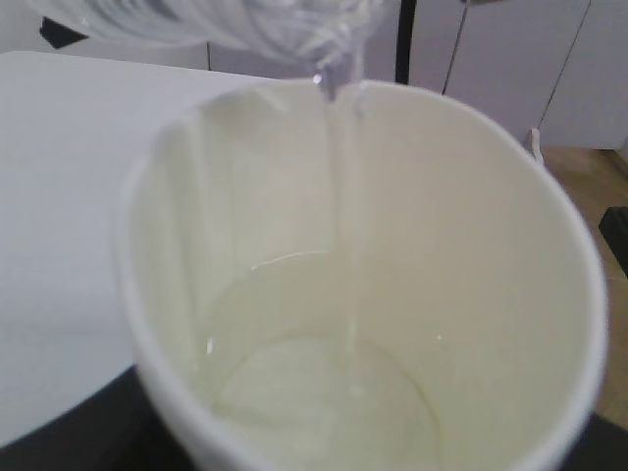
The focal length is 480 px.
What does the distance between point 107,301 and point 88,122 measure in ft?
0.89

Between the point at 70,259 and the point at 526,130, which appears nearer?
the point at 70,259

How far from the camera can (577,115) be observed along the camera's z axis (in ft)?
6.14

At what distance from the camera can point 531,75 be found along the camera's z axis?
171.9 centimetres

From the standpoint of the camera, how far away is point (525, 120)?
1.87m

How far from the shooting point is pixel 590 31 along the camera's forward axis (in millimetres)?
1631

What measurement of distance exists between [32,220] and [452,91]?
1585 millimetres

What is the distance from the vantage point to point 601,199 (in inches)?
71.98

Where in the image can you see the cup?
(481, 255)

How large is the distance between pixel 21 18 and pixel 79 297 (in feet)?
1.77

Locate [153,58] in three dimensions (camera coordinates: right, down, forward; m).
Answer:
(-0.391, -0.392, 1.182)

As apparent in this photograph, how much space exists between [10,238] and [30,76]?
31.8 cm

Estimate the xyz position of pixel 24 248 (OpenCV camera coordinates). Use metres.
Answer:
(-0.226, 0.023, 0.380)

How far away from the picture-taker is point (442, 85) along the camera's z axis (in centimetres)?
169.4

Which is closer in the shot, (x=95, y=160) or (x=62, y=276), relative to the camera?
(x=62, y=276)

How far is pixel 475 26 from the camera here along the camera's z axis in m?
1.56

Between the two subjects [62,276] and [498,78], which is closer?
[62,276]

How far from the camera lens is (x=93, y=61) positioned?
660 mm
